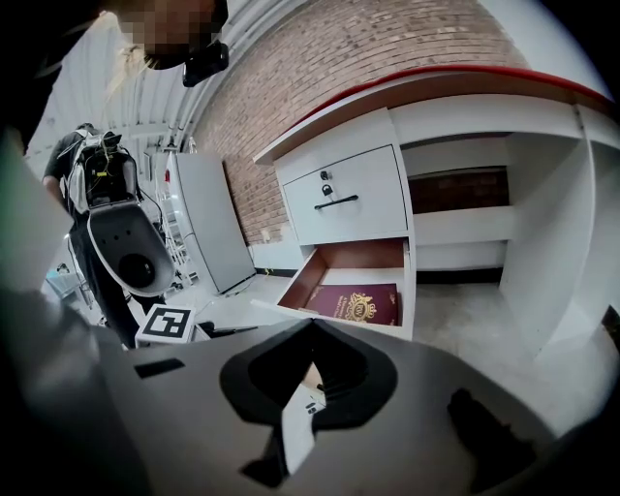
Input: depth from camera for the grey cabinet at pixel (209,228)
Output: Roughly 1263 mm
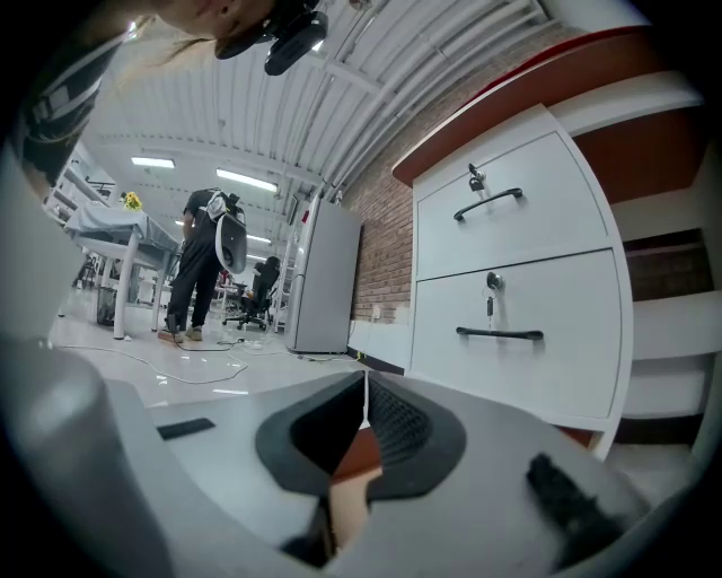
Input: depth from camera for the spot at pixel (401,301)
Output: Roughly 1159 mm
